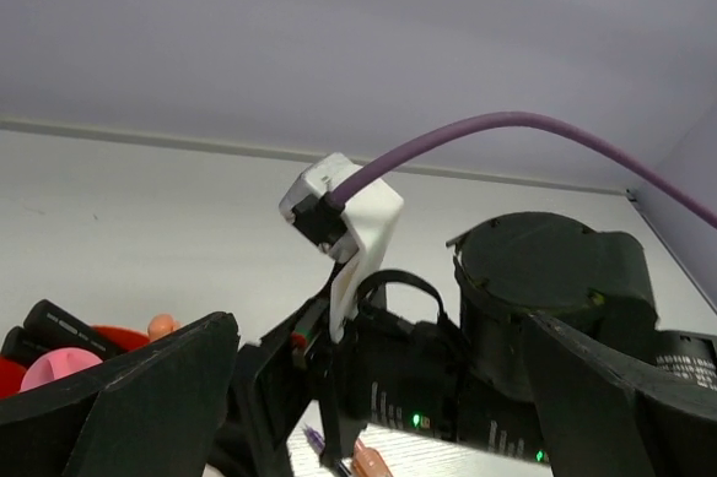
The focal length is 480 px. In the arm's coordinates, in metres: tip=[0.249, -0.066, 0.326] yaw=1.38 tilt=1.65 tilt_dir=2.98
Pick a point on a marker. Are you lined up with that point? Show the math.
Marker: at (58, 329)
Going straight down, the gripper lands: below the image
Gap right in the image ≈ -0.169 m
Gap up in the image ≈ 0.103 m
Image right, in the arm's axes = (cos(yaw), sin(yaw)) = (cos(1.38), sin(1.38)) = (0.190, 0.982)
Image up, in the arm's axes = (-sin(yaw), cos(yaw)) = (-0.982, 0.190)
Move = gap right * image right + gap up * image up = -0.169 * (0.190, 0.982) + 0.103 * (-0.982, 0.190) = (-0.133, -0.146) m
Target = tip + move = (0.249, -0.066) + (-0.133, -0.146) = (0.116, -0.212) m
Distance to move = sqrt((-0.133)^2 + (-0.146)^2) = 0.197 m
Lined up (within 0.02 m)? 0.197 >= 0.02, so no
